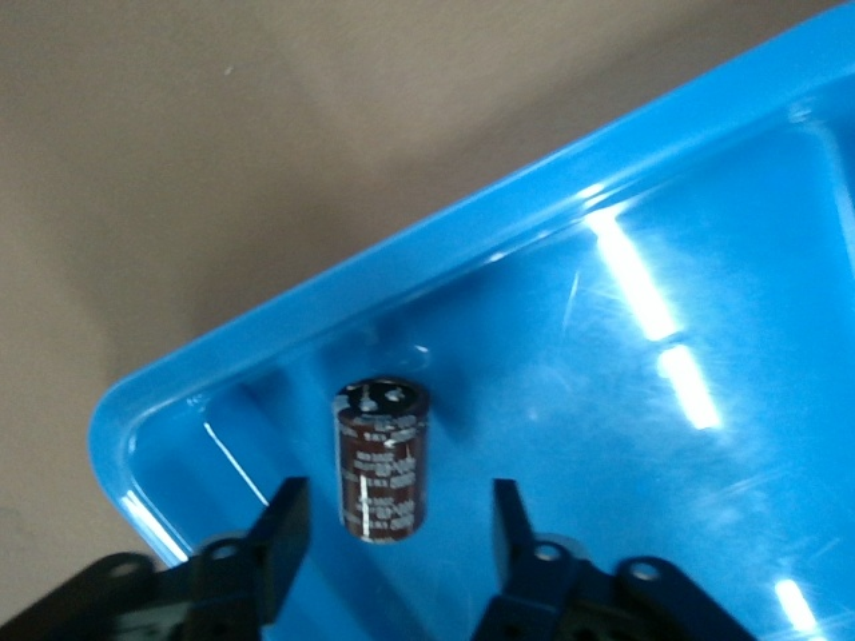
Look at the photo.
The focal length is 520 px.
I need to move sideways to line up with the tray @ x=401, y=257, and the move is 0.3 centimeters to the right.
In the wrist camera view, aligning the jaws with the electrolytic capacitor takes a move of 0.3 centimeters to the left and 2.8 centimeters up.
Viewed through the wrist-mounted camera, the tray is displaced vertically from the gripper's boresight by 8.2 centimeters up.
